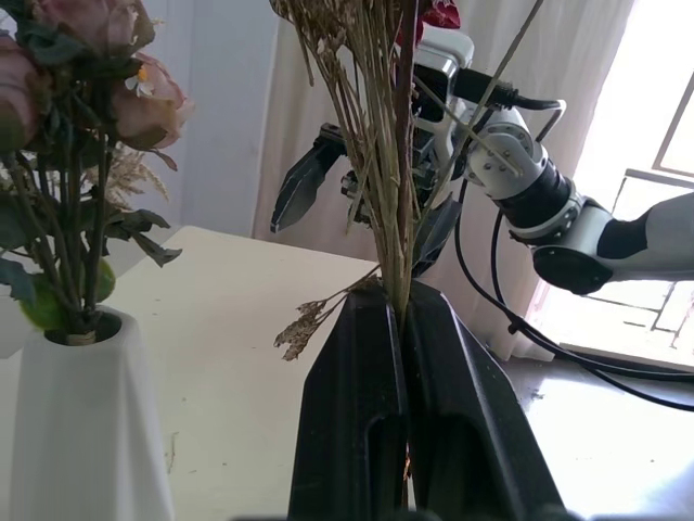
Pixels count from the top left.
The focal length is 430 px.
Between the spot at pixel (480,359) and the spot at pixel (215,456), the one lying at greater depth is the spot at pixel (215,456).
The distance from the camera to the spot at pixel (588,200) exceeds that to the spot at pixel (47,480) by 15.9 cm.
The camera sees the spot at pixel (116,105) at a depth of 17.4 cm.
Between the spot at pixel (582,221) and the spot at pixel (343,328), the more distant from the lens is the spot at pixel (582,221).
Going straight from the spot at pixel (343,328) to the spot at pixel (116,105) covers 15.8 cm.
